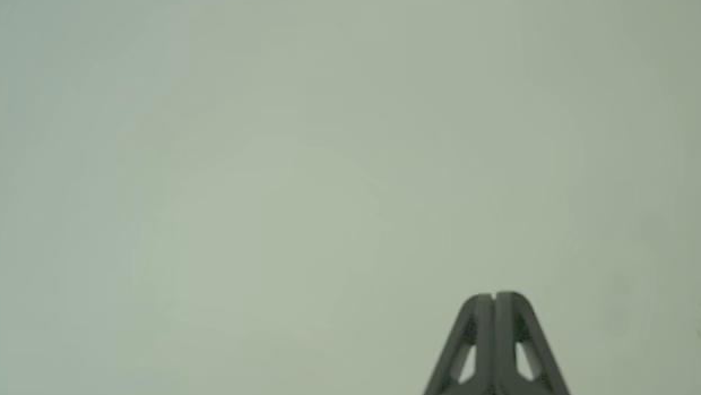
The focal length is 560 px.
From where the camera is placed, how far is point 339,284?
0.684 meters

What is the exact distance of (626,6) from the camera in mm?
519

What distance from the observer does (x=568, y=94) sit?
559mm

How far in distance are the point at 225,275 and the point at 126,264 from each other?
0.374 feet

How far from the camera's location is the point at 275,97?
24.13 inches

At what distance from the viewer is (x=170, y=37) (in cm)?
61.0

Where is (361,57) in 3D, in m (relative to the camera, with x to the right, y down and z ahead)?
(0.014, -0.137, 0.582)

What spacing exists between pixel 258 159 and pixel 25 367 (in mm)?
448

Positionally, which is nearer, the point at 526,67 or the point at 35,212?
the point at 526,67

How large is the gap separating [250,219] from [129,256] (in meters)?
0.155

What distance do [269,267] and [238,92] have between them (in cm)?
20.1

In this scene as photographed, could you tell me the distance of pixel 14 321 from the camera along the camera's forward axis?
78.1 centimetres

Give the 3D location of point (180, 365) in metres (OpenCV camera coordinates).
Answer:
(-0.215, 0.217, 0.766)

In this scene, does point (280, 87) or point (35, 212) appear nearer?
point (280, 87)

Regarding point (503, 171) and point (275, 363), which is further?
point (275, 363)

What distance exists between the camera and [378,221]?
646 mm

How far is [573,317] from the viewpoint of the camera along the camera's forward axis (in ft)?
2.133

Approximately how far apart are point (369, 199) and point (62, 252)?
1.196 ft

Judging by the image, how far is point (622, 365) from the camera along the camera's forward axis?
26.10 inches

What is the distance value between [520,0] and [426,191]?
0.707 feet

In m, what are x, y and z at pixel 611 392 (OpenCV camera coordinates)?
(0.345, 0.259, 0.680)
